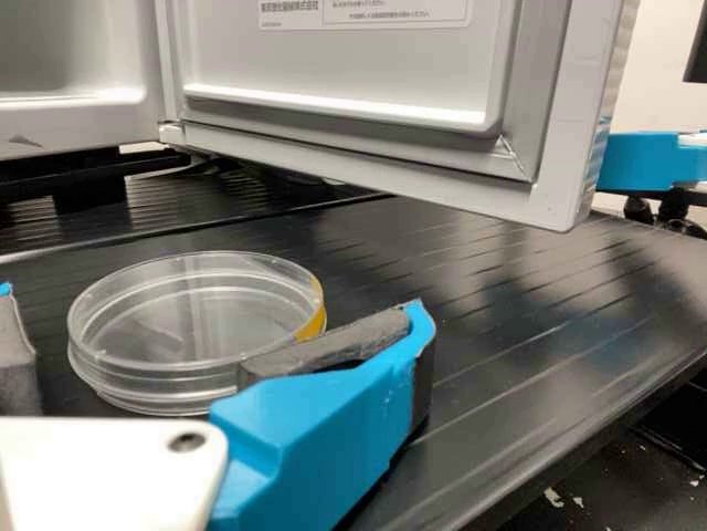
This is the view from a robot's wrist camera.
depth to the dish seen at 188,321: 7.9 in
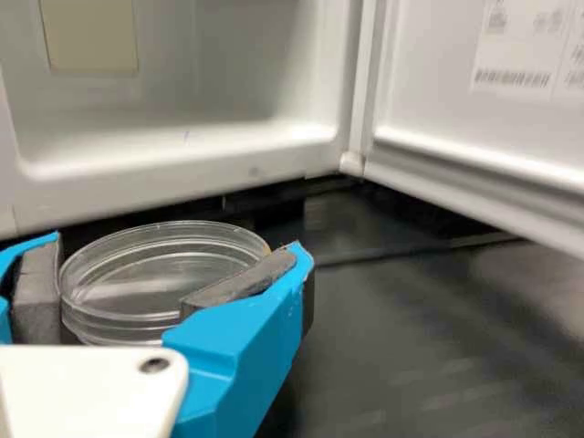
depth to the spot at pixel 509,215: 10.6 in
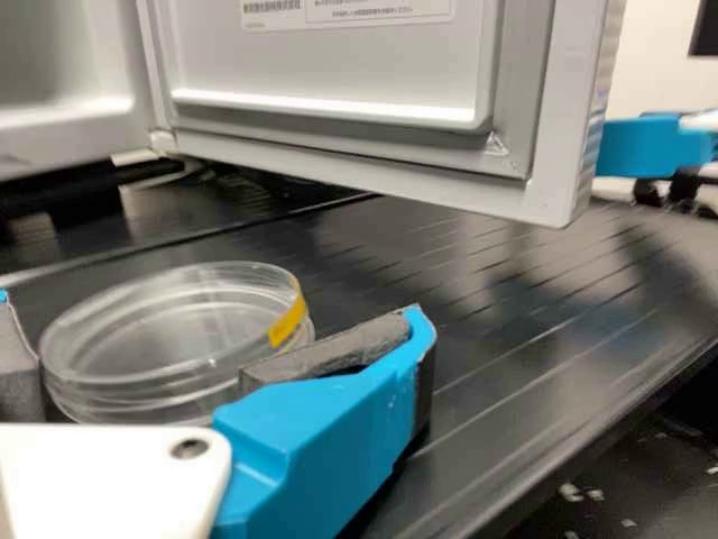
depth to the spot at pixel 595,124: 8.1 in
